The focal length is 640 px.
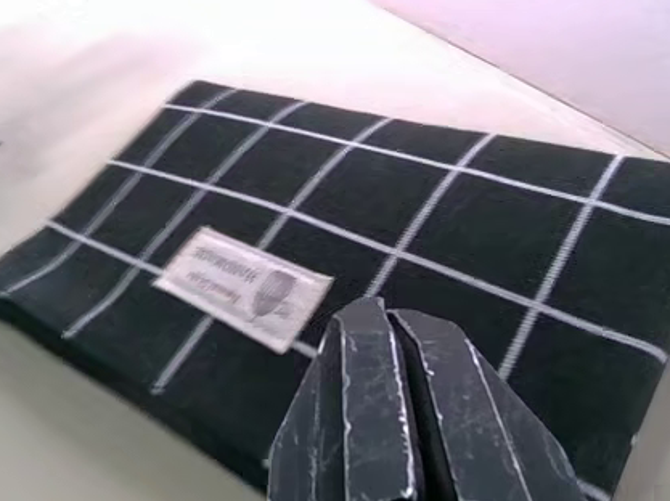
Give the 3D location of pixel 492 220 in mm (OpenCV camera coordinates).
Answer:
(43, -8, 173)

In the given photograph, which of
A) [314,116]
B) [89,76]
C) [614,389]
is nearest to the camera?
[614,389]

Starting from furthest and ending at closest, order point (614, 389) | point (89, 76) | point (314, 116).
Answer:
1. point (89, 76)
2. point (314, 116)
3. point (614, 389)

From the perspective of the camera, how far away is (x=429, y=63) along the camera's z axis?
0.821ft

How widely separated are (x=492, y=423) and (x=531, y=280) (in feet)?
0.32

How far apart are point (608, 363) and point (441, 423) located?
8.9 cm

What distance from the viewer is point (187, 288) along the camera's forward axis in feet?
0.63

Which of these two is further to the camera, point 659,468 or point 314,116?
point 314,116

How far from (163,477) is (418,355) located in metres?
0.12

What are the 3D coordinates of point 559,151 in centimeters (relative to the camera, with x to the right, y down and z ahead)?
(6.6, -2.9, 18.6)

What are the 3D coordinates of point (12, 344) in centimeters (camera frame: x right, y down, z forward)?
(-11.2, 3.3, 21.9)

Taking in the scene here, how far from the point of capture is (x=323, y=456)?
0.06 meters

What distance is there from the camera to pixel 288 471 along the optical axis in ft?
0.20

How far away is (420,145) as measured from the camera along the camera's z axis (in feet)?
0.66

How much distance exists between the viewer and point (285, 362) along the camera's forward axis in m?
0.16

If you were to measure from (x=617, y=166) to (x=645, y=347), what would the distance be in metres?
0.06

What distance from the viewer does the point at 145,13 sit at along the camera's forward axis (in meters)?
0.35

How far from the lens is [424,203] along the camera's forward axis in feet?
0.59

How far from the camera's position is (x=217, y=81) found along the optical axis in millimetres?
288

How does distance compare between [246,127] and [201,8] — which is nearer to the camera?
[246,127]

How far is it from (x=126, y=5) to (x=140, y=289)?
235 millimetres

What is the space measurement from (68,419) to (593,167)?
17.2 centimetres

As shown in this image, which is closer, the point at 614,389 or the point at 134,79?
the point at 614,389
